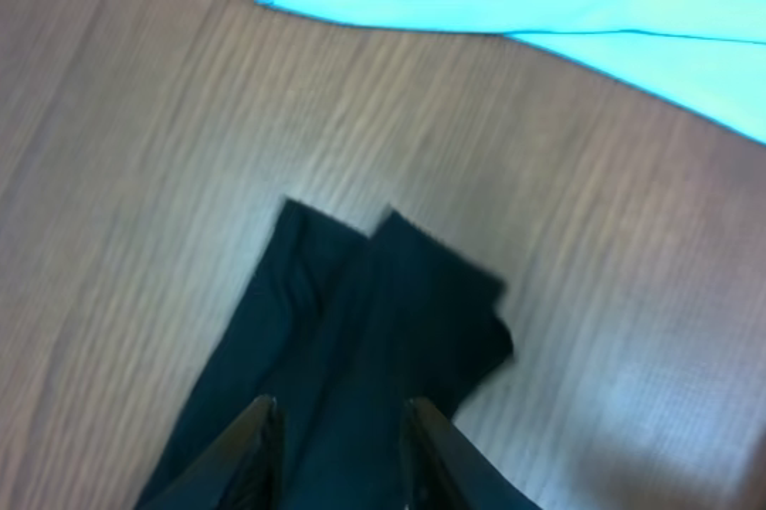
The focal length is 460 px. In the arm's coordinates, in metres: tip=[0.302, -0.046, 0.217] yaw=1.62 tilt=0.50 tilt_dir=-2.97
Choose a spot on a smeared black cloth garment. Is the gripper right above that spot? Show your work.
Smeared black cloth garment: at (365, 330)
Going straight down, the gripper lands at: (364, 323)
Gap right in the image ~ 0.001 m
Gap up in the image ~ -0.004 m
Image right, in the arm's axes = (cos(yaw), sin(yaw)) = (cos(1.62), sin(1.62)) = (-0.049, 0.999)
Image up, in the arm's axes = (-sin(yaw), cos(yaw)) = (-0.999, -0.049)
Move = gap right * image right + gap up * image up = 0.001 * (-0.049, 0.999) + (-0.004) * (-0.999, -0.049) = (0.004, 0.001) m
Goal = tip + move = (0.302, -0.046) + (0.004, 0.001) = (0.306, -0.045) m
Distance to move = sqrt(0.004**2 + 0.001**2) = 0.004 m
Lined up (within 0.02 m)? 0.004 < 0.02, so yes
